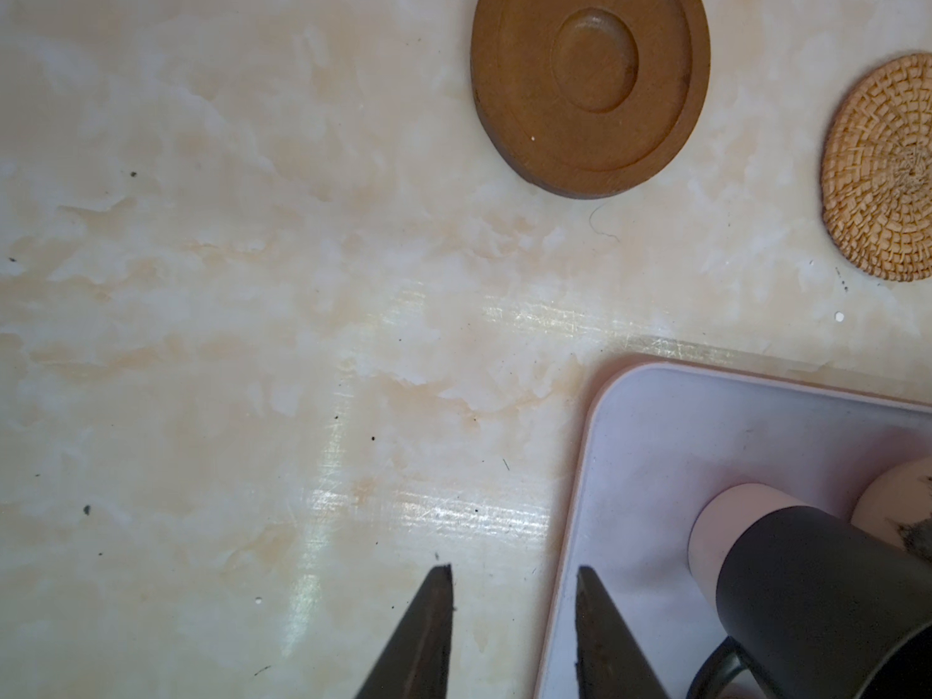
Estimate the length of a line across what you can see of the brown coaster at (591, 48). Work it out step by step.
Real size ≈ 10.8 cm
Opposite edges: (473, 86), (706, 86)
Size in pixels = 706 - 473 = 233 px
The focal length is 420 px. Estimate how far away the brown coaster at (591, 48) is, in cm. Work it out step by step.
Distance = focal length * real size / size in pixels = 420 * 10.8 / 233 = 19.5 cm
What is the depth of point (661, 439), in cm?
22.4
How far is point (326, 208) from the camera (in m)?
0.19
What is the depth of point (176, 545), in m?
0.20
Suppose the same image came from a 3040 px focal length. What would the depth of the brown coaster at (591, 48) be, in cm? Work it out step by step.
Distance = focal length * real size / size in pixels = 3040 * 10.8 / 233 = 140.9 cm
